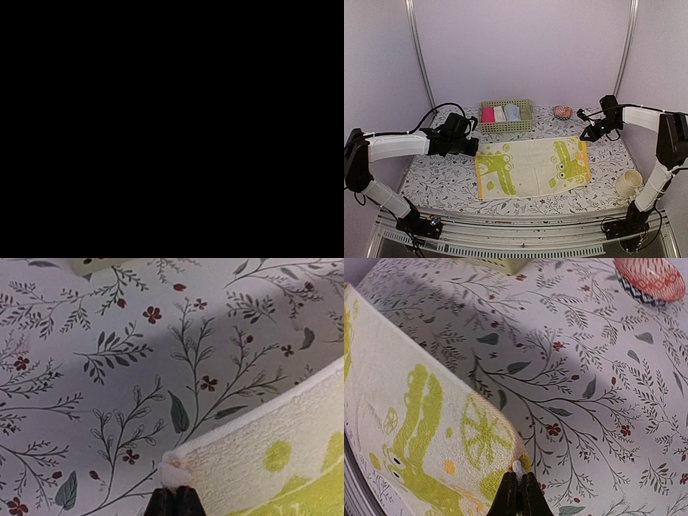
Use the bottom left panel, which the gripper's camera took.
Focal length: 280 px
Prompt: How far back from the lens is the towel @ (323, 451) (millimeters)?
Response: Around 143 mm.

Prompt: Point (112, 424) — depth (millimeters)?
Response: Maybe 217 mm.

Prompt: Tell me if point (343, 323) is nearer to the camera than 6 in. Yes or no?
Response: no

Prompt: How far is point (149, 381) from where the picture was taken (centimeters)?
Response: That's 22.8 cm.

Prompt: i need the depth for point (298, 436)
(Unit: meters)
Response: 0.137 m.

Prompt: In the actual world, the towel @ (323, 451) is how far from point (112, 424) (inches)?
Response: It's about 6.1 in.

